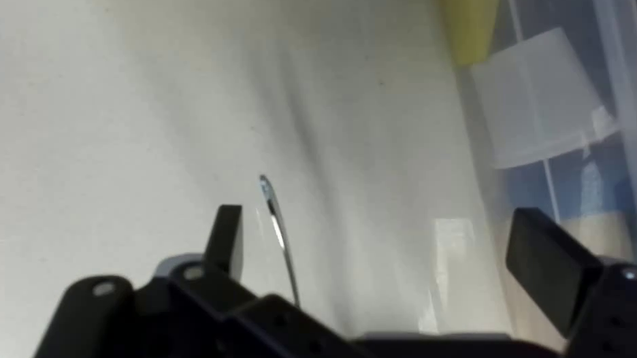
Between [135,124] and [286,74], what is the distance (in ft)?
0.223

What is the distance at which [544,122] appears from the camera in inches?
8.32

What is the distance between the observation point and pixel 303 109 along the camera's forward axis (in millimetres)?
220

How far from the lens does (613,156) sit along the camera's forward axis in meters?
0.194

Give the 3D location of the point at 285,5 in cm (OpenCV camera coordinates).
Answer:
(-1.4, -7.5, 21.4)

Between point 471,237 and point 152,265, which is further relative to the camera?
point 471,237

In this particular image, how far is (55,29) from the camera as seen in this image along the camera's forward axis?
0.194 m

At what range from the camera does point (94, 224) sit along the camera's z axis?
0.204 meters

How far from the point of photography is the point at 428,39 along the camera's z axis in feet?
0.752

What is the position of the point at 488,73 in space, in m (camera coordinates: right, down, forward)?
(0.076, -0.047, 0.229)

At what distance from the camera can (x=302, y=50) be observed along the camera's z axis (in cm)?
21.7

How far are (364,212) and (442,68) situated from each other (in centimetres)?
7.5

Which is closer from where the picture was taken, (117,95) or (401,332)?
(117,95)

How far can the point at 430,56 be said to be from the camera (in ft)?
0.756

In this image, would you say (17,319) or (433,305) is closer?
(17,319)

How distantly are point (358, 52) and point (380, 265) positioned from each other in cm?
9.8

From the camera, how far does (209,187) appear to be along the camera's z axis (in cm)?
21.4

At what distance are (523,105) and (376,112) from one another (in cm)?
6.1

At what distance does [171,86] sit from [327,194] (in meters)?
0.083

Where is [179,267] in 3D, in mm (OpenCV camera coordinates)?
(-32, 21, 115)
